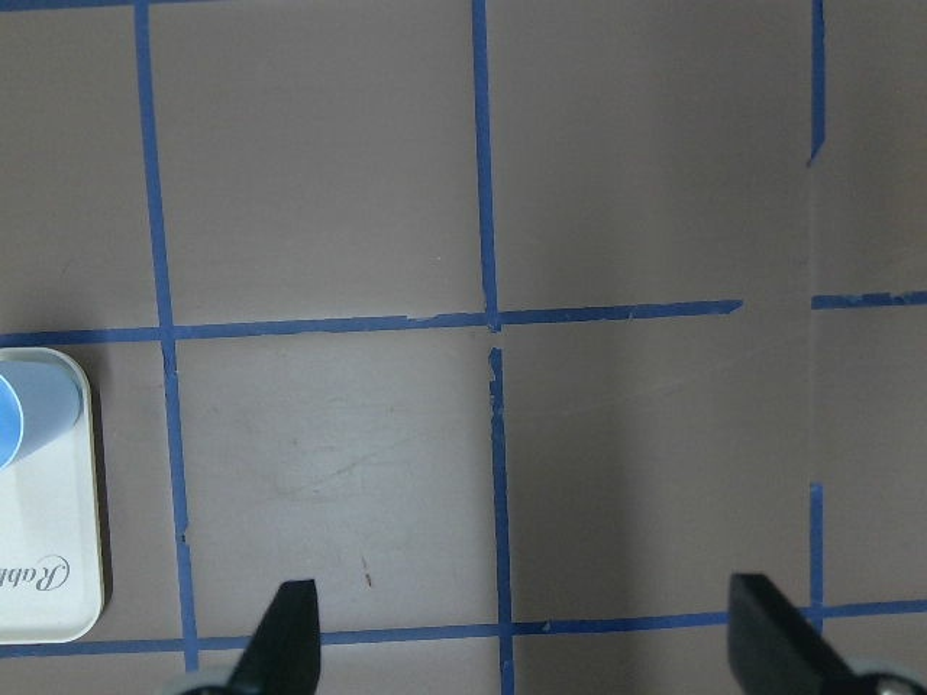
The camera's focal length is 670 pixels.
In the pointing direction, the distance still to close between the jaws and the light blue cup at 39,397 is 27.5 centimeters.
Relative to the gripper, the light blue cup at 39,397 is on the left.
